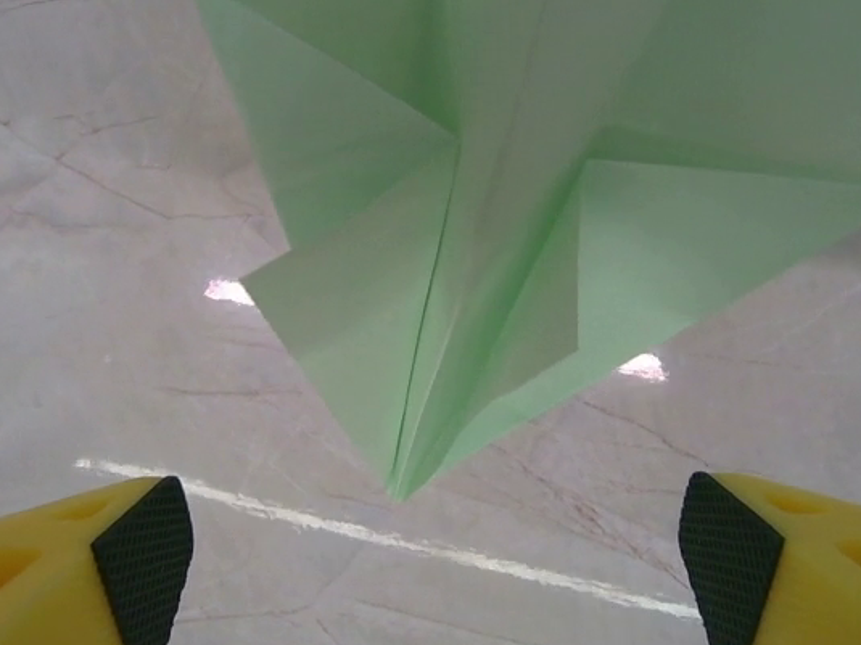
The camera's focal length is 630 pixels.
how to center the jaws on the paper plane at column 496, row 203? left or right, up or down, how much
In millimeters, please. right by 13 millimetres, then up by 27 millimetres
Along the line the hand is pointing, how far ahead of the fingertips does the paper plane lie? In millimeters, please. 57 millimetres
